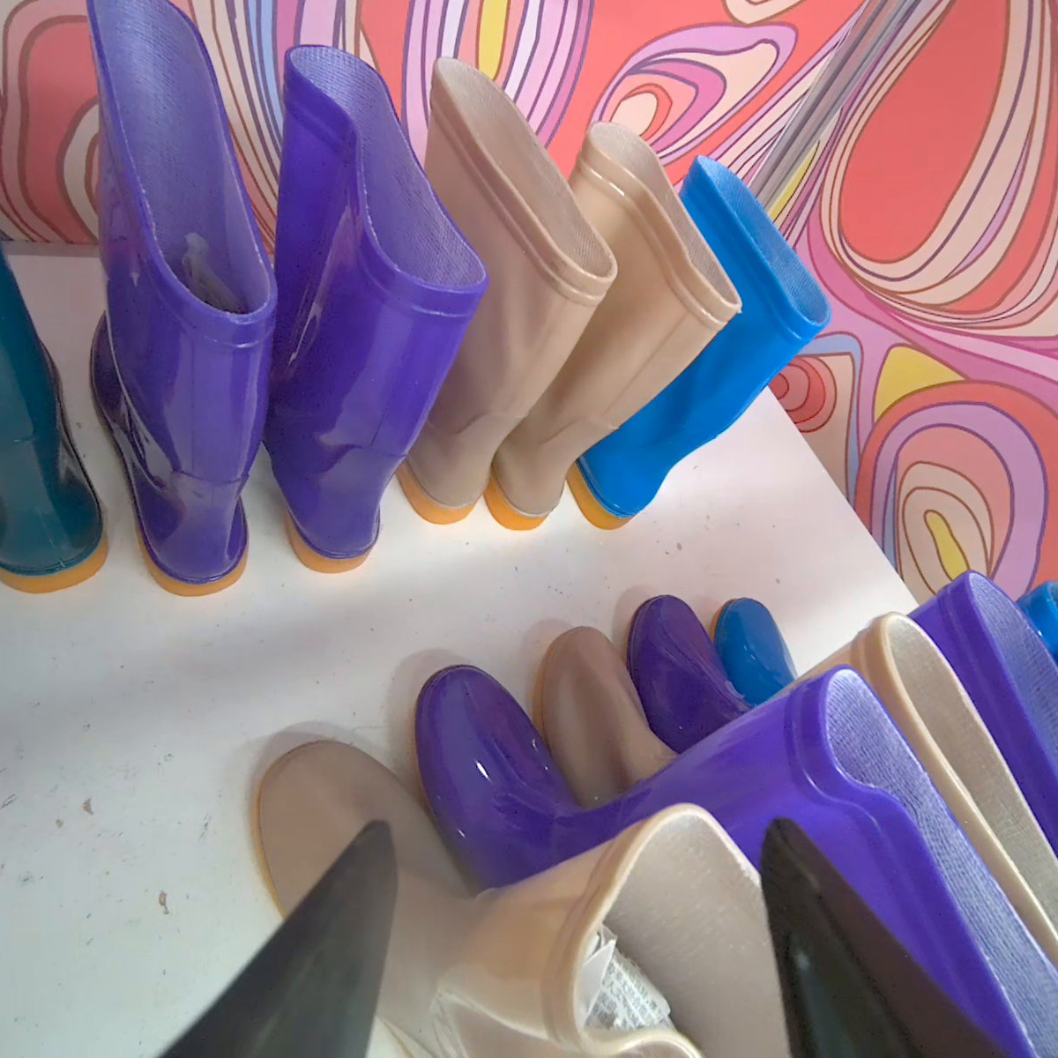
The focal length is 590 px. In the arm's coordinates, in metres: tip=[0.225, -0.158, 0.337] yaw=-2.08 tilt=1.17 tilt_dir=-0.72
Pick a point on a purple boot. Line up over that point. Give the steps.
Purple boot: pixel (377, 266)
Spot straight below the gripper: (323, 961)
Error right in the image ~ -0.062 m (as if seen from straight overhead; perspective puts the point's pixel right of the landing spot)
Error up in the image ~ 0.201 m
Image right, in the arm's axes = (cos(yaw), sin(yaw)) = (cos(-2.08), sin(-2.08)) = (-0.487, -0.873)
Image up, in the arm's axes = (-sin(yaw), cos(yaw)) = (0.873, -0.487)
Move = error right * image right + error up * image up = -0.062 * (-0.487, -0.873) + 0.201 * (0.873, -0.487) = (0.206, -0.044) m
Goal = tip + move = (0.225, -0.158) + (0.206, -0.044) = (0.431, -0.202) m
Distance to move = sqrt(0.206**2 + (-0.044)**2) = 0.211 m
Lined up before the move (within 0.02 m)? 0.211 >= 0.02, so no
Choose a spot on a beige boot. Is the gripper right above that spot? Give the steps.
Beige boot: pixel (495, 178)
Spot straight below the gripper: (323, 961)
Error right in the image ~ -0.022 m (as if seen from straight overhead; perspective puts the point's pixel right of the landing spot)
Error up in the image ~ 0.300 m
Image right, in the arm's axes = (cos(yaw), sin(yaw)) = (cos(-2.08), sin(-2.08)) = (-0.487, -0.873)
Image up, in the arm's axes = (-sin(yaw), cos(yaw)) = (0.873, -0.487)
Move = error right * image right + error up * image up = -0.022 * (-0.487, -0.873) + 0.300 * (0.873, -0.487) = (0.273, -0.127) m
Goal = tip + move = (0.225, -0.158) + (0.273, -0.127) = (0.498, -0.285) m
Distance to move = sqrt(0.273**2 + (-0.127)**2) = 0.301 m
Lined up (within 0.02 m)? 0.301 >= 0.02, so no
